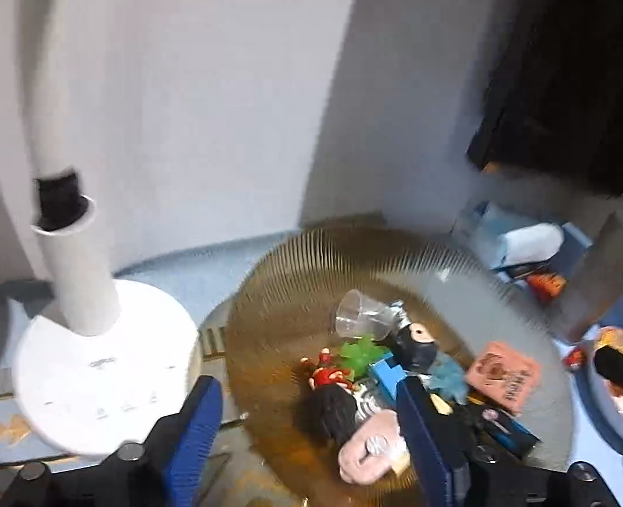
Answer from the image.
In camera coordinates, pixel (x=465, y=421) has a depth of 23 centimetres.
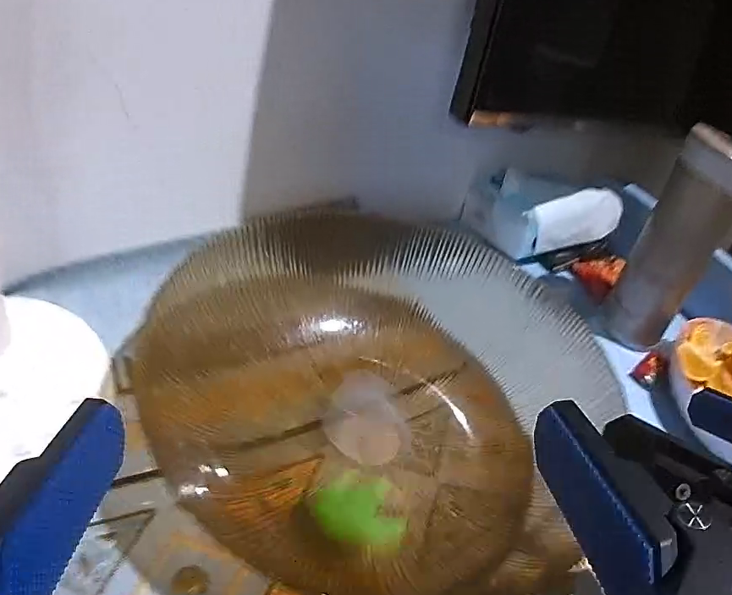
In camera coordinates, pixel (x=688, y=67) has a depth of 40 centimetres.
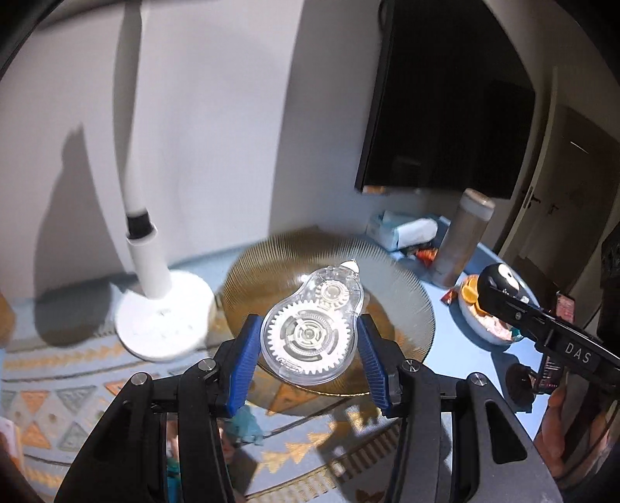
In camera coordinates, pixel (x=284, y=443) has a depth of 19 centimetres.
